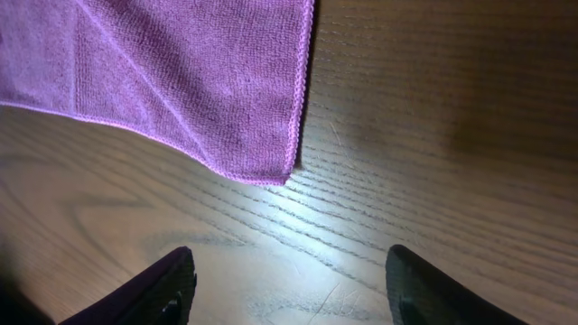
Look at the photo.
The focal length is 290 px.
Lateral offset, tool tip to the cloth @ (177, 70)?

6.0 cm left

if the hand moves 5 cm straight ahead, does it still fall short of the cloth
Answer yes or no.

Yes

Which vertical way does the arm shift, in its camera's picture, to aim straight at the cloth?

Up

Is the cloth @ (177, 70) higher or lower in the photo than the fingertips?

Higher

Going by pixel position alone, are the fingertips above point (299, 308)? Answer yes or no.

Yes

